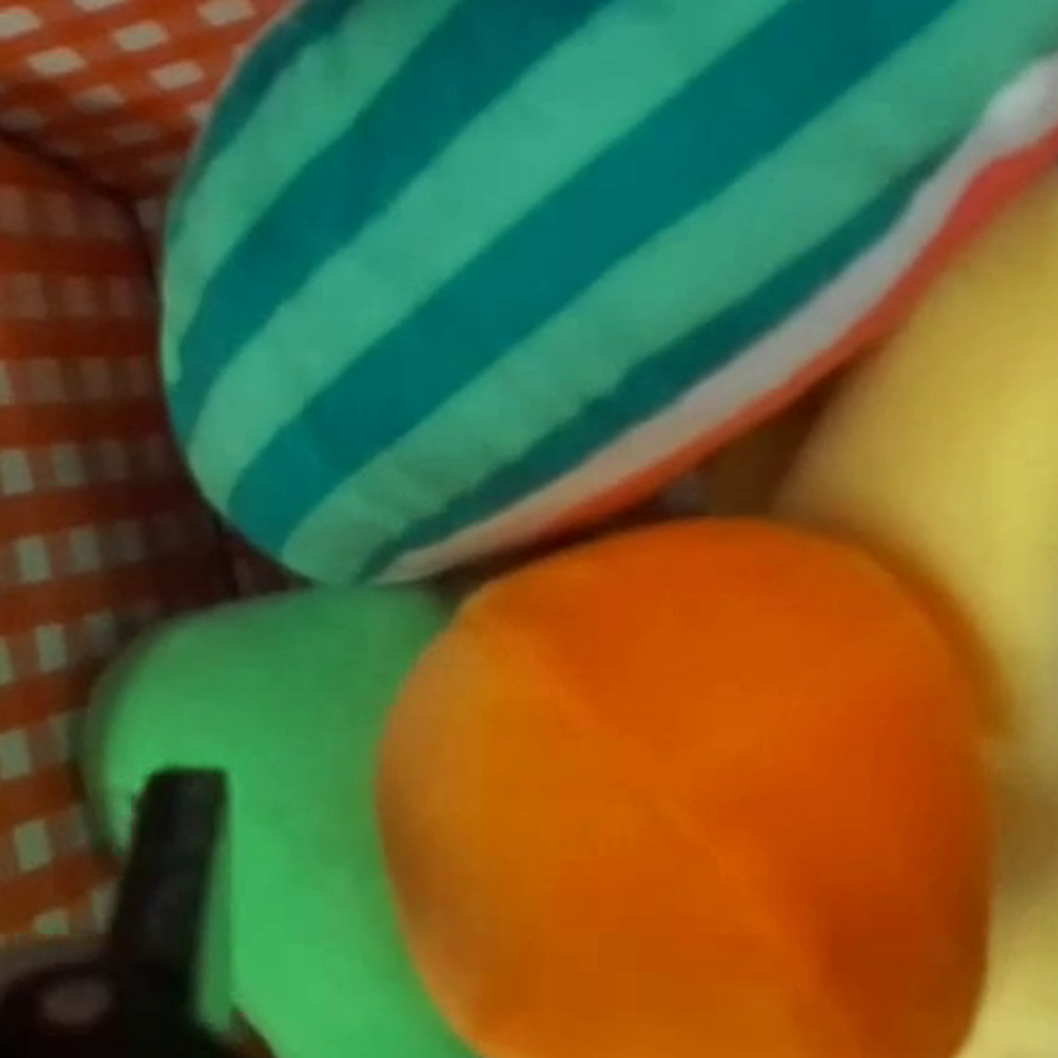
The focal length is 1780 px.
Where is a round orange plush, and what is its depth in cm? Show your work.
Pixel: (677, 752)
Edge pixels: (385, 840), (986, 840)
Size in the image = 986 - 385 = 601 px
True size ≈ 5.0 cm
Depth = focal length · true size / size in the image = 1780 · 5.0 / 601 = 14.8 cm
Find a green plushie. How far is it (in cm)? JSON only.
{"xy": [256, 684], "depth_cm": 19.2}
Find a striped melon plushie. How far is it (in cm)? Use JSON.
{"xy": [611, 149], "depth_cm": 12.1}
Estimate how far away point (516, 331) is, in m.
0.132
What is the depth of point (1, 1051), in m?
0.114
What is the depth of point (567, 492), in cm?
14.9
